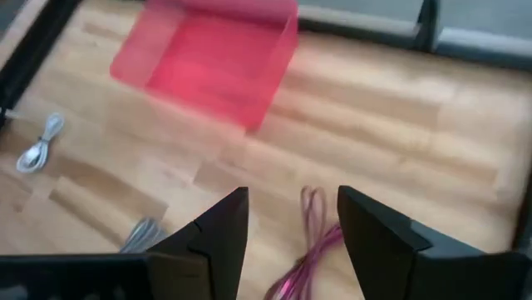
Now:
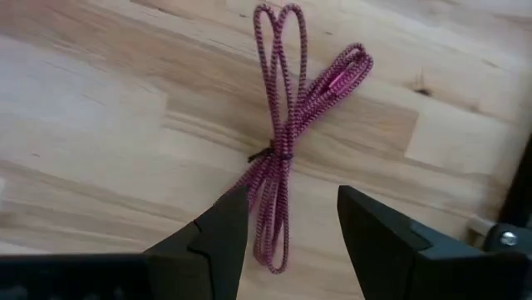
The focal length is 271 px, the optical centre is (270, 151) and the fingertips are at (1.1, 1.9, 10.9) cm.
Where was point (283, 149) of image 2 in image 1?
[312, 257]
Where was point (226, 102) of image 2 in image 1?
[285, 226]
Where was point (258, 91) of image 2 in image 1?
[299, 223]
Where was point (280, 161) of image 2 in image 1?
[310, 264]
